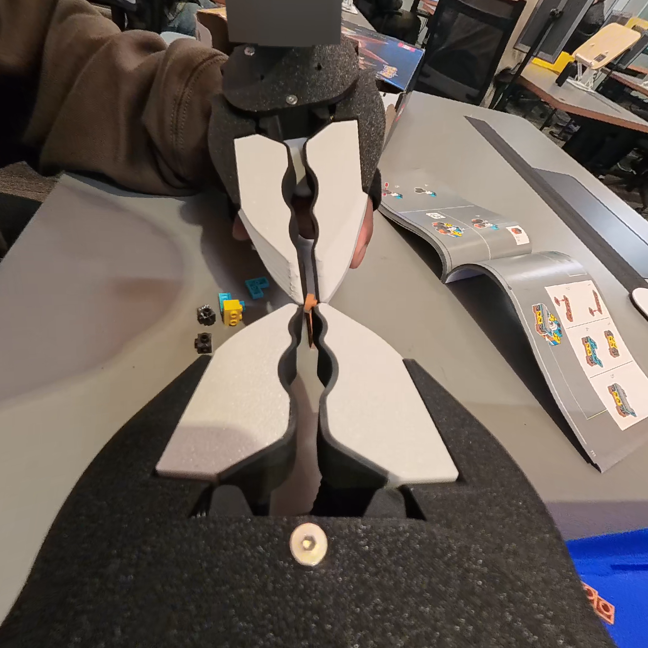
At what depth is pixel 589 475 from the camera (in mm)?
204

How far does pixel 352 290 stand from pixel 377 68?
32.8 centimetres

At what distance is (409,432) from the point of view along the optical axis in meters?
0.075

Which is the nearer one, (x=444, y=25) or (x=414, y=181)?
(x=414, y=181)

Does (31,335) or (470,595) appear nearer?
(470,595)

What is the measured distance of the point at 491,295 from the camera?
0.295 metres

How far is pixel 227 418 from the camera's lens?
0.244ft

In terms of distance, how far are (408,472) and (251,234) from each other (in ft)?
0.406

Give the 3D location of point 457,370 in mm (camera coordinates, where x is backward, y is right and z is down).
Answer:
(-229, 95, 34)

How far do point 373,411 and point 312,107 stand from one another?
15.5cm

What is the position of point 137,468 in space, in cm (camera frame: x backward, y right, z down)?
(-6.2, -3.9, 3.0)

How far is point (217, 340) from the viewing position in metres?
0.193

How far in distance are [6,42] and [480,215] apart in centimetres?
42.3

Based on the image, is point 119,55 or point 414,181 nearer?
point 119,55

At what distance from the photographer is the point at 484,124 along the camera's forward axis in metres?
0.627

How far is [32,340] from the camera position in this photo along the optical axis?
0.163m

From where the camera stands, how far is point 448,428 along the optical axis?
0.077 metres
